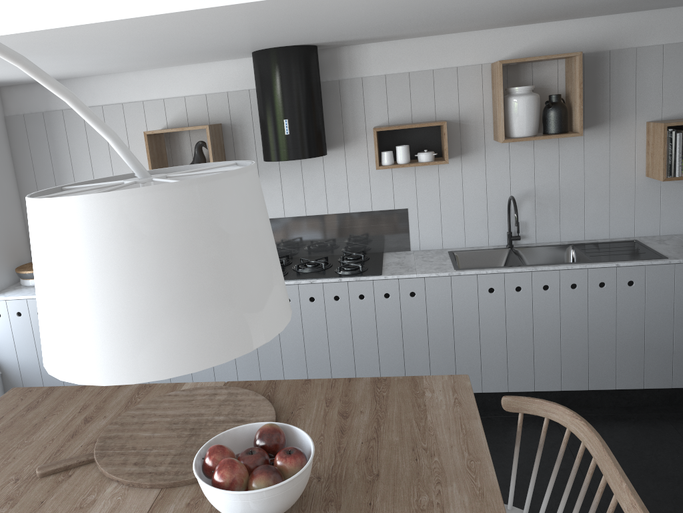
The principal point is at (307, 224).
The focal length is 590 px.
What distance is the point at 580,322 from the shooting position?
3.42 metres

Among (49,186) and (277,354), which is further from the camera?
(49,186)

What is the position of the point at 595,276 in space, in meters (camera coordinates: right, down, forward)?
(1.64, 0.30, 3.36)

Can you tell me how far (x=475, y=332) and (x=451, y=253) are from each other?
0.57 m

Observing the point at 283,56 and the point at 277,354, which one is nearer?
the point at 283,56

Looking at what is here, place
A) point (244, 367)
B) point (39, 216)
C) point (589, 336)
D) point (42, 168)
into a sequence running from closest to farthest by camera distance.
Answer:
point (39, 216), point (589, 336), point (244, 367), point (42, 168)

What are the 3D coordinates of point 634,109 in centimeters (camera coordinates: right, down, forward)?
(204, -72, 368)

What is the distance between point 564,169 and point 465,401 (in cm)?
233

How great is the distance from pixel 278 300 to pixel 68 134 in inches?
146

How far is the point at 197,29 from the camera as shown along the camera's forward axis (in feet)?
8.23

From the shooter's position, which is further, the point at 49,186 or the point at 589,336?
the point at 49,186

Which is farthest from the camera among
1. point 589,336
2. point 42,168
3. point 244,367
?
point 42,168

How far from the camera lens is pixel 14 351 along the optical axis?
4.01 metres

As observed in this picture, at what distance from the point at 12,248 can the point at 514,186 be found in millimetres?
3548

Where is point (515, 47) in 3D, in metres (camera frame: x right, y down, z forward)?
(1.31, -1.11, 3.71)

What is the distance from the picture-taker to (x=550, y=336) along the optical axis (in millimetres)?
3466

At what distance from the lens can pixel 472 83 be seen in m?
3.78

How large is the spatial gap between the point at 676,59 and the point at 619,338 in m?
1.73

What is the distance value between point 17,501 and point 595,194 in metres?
3.57

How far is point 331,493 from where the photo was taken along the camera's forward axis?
62.8 inches

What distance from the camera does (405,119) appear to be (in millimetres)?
3886

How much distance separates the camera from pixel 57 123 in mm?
4234

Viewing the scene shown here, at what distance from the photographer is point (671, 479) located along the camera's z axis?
2830 mm
